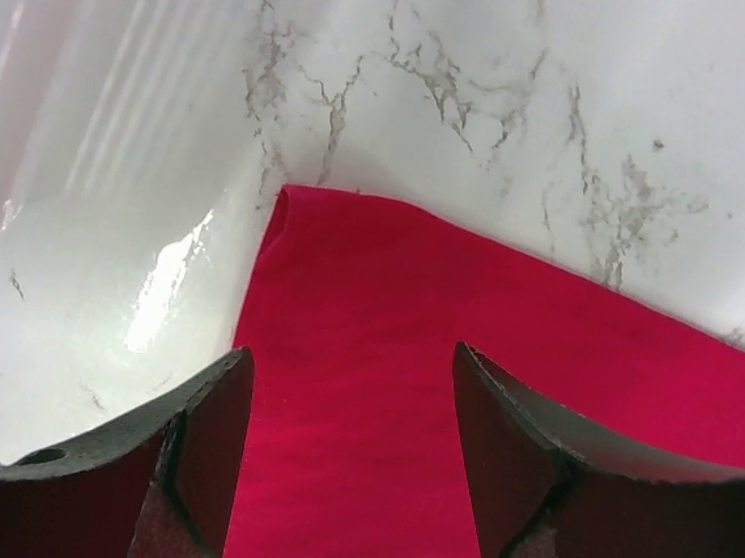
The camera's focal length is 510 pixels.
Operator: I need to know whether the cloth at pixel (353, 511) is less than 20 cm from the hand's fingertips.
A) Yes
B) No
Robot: A
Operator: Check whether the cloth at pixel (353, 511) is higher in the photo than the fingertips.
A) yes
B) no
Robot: B
